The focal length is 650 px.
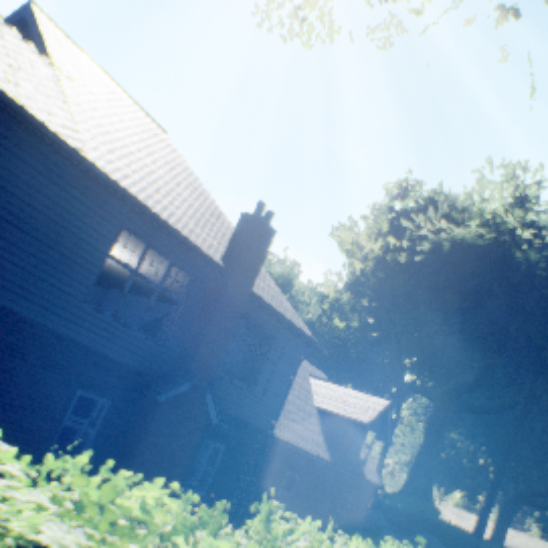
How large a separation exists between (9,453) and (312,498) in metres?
21.7

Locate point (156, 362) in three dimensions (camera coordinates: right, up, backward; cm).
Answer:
(-294, -238, -1672)

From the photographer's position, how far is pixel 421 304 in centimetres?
5561

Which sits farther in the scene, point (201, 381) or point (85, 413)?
point (201, 381)

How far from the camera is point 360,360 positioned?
189 feet

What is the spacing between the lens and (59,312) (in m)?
14.3

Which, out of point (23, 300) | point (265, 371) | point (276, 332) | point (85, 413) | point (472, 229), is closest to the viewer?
point (23, 300)

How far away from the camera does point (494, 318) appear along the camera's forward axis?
47.2 metres

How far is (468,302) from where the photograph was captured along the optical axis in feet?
160

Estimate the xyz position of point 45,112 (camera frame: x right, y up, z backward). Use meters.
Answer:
(-4.44, 3.09, -13.61)

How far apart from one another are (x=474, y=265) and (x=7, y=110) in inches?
1546

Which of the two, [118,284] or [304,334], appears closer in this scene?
[304,334]

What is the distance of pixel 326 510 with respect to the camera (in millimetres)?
25389

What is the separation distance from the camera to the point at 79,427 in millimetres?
15172

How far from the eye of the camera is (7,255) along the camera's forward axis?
1317cm

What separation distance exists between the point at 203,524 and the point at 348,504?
24.8 m

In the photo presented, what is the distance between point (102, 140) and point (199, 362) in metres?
5.91

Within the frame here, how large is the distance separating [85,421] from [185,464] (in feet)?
10.3

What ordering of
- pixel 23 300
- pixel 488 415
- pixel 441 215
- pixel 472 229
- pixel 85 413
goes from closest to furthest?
pixel 23 300 → pixel 85 413 → pixel 472 229 → pixel 441 215 → pixel 488 415

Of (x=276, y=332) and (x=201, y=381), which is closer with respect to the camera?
(x=201, y=381)

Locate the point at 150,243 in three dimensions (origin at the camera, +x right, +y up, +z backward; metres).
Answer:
(-2.88, 0.62, -15.98)

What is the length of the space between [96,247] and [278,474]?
11279mm

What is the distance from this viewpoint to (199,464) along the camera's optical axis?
18642mm
